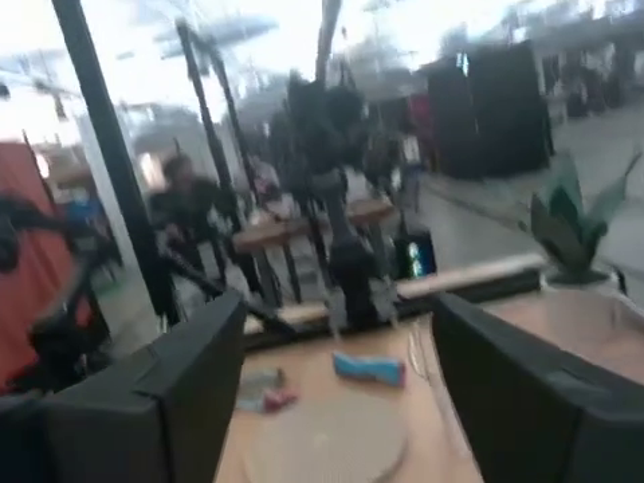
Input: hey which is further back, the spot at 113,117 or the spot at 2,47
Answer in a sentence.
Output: As for the spot at 113,117 and the spot at 2,47, the farther away is the spot at 2,47.
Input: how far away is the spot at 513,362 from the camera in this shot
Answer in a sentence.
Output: The distance between the lens and the spot at 513,362 is 7.3 centimetres.
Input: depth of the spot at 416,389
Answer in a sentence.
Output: The distance from the camera to the spot at 416,389 is 58.9 centimetres.
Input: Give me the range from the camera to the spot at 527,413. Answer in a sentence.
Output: Along the camera's viewing axis, the spot at 527,413 is 7.0 centimetres out.
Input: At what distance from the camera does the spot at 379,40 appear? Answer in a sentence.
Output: In this image, the depth of the spot at 379,40 is roughly 442.9 centimetres.
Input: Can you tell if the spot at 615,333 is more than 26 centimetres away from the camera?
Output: Yes
